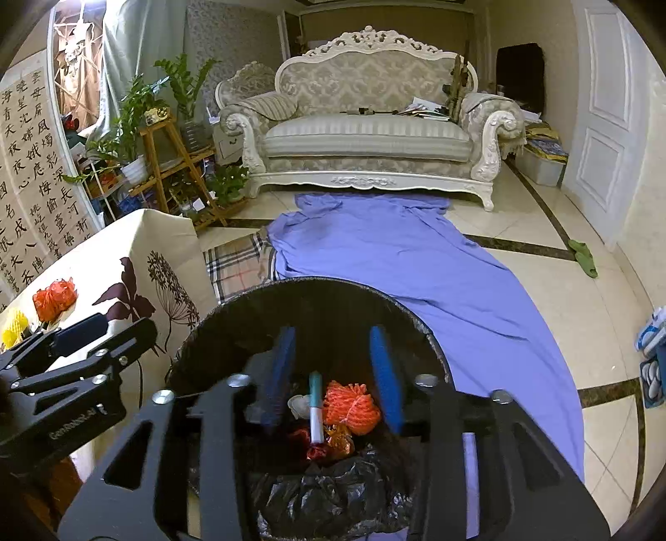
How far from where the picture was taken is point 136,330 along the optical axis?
0.11 meters

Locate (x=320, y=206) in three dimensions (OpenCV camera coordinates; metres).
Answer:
(-0.080, -0.370, 1.499)

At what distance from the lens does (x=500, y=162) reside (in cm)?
115.9

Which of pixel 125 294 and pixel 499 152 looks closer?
pixel 125 294

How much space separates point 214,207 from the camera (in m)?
1.44

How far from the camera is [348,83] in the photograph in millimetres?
1590

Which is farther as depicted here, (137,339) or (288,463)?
(288,463)

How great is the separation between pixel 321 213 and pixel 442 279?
2.565ft

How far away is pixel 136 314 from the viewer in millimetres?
227

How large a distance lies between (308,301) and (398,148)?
4.085 ft

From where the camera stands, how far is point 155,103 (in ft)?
3.02

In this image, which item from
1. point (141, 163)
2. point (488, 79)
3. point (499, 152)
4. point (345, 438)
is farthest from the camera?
point (488, 79)

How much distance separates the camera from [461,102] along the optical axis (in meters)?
1.27

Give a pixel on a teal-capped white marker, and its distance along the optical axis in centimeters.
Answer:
(315,406), 28.0 centimeters

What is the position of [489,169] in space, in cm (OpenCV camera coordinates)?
(87.9, -56.1, 118.2)

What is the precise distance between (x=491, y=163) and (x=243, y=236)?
1.48m

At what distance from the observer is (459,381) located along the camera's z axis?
66.8 centimetres

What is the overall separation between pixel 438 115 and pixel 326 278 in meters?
1.50
